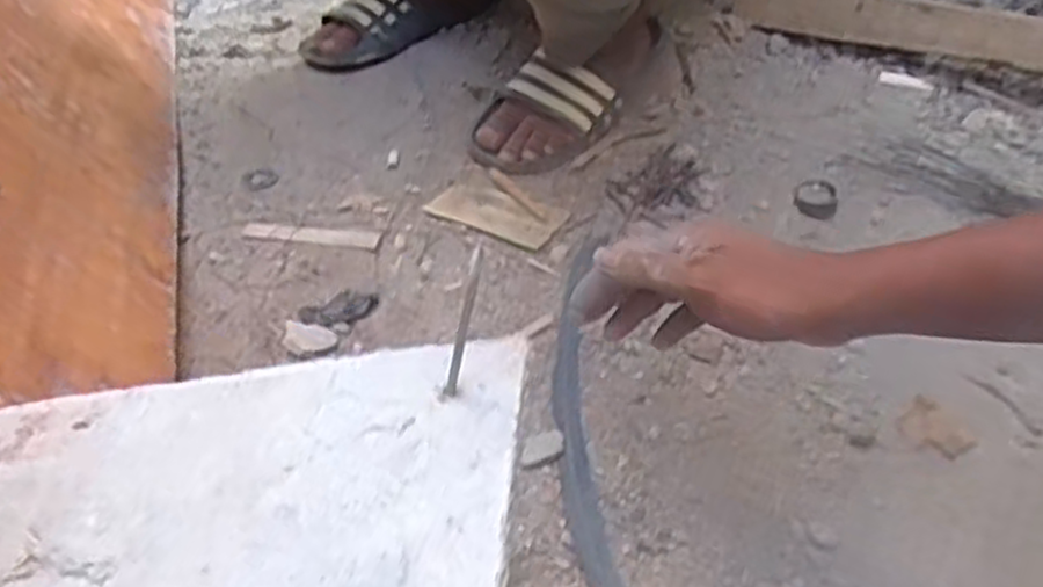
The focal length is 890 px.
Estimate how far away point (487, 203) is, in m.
0.830
